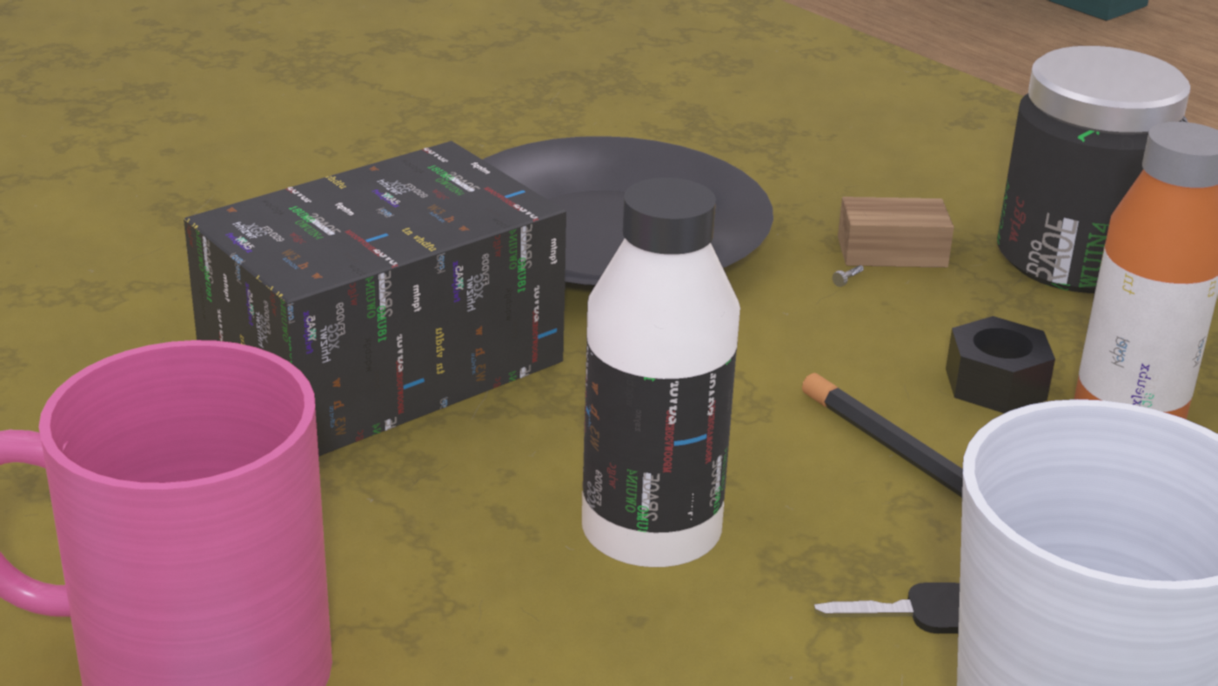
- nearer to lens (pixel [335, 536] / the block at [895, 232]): pixel [335, 536]
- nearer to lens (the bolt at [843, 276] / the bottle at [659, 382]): the bottle
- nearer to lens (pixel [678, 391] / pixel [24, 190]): pixel [678, 391]
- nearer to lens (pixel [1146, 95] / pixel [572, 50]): pixel [1146, 95]
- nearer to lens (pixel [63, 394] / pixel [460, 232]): pixel [63, 394]
